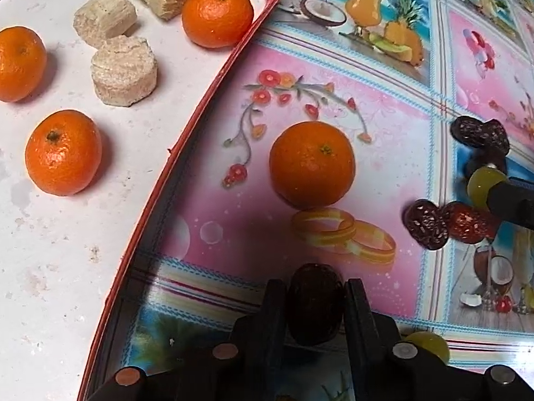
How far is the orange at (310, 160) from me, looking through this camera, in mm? 125 millimeters
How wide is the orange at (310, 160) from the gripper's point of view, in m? 0.035 meters
